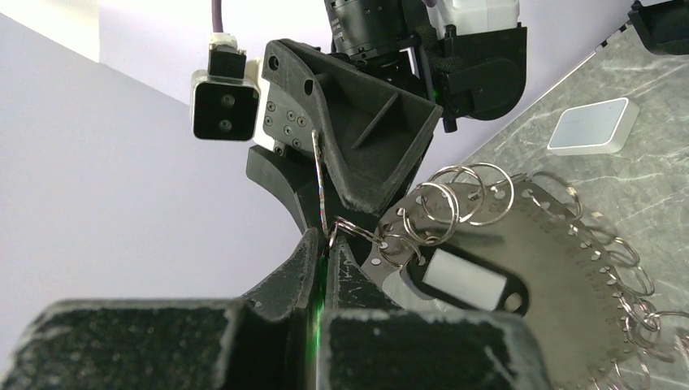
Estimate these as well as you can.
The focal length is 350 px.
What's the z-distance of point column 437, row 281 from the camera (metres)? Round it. 0.14 metres.
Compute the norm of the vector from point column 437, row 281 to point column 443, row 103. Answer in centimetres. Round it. 16 centimetres.
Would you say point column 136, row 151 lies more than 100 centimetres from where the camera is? No.
